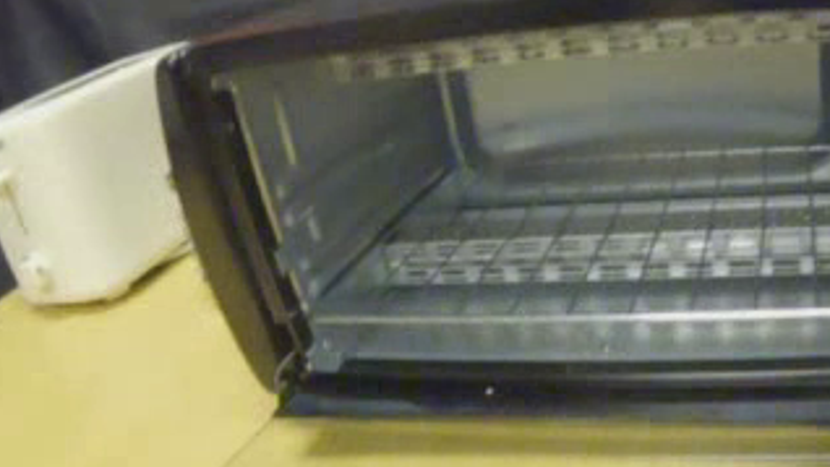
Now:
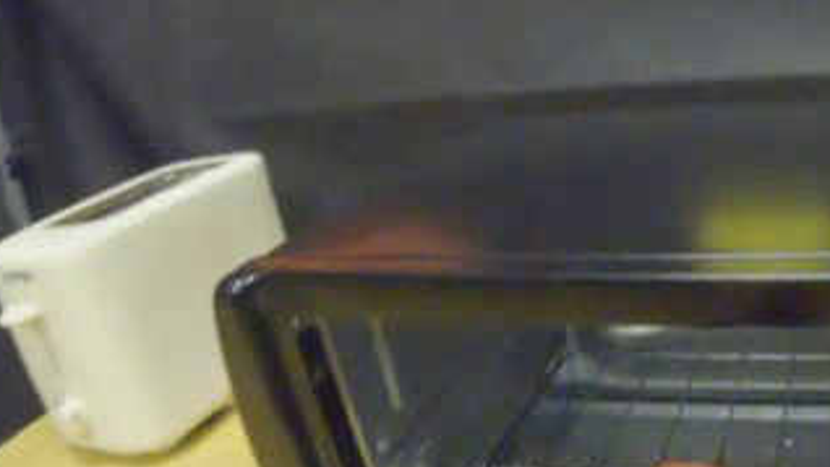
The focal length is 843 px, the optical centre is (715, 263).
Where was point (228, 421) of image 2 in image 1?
[172, 268]
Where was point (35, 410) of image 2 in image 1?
[3, 283]
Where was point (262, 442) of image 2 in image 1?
[189, 201]
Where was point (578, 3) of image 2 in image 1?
out of view
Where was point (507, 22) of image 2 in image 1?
out of view
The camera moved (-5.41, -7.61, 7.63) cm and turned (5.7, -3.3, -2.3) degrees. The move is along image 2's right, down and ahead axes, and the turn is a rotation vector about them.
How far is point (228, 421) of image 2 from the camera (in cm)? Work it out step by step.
In image 1: (172, 268)
Lens distortion: too large to triangulate
Estimated depth ≈ 47.7 cm
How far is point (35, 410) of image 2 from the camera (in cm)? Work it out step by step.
In image 1: (3, 283)
Lens distortion: too large to triangulate
Estimated depth ≈ 49.1 cm
